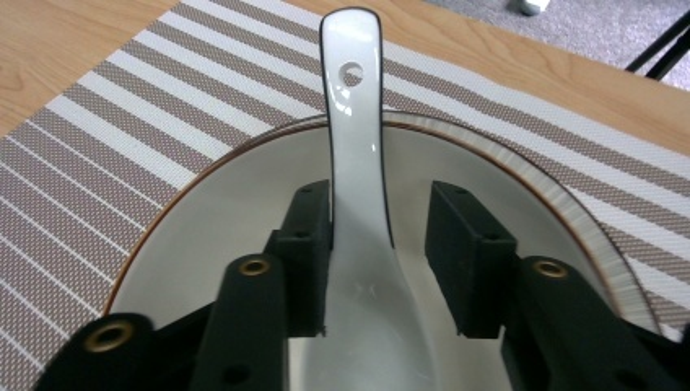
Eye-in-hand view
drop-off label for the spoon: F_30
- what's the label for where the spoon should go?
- the spoon should go to F_30.
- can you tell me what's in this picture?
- a white spoon sits between the black jaws of a gripper, over a pale round dish with a brown rim on a striped placemat on a wooden table.
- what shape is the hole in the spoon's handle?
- the hole is round.
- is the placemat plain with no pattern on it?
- no, it's covered in stripes.
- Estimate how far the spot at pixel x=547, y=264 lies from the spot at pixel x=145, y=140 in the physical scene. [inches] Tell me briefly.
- Roughly 7.8 inches in a straight line.
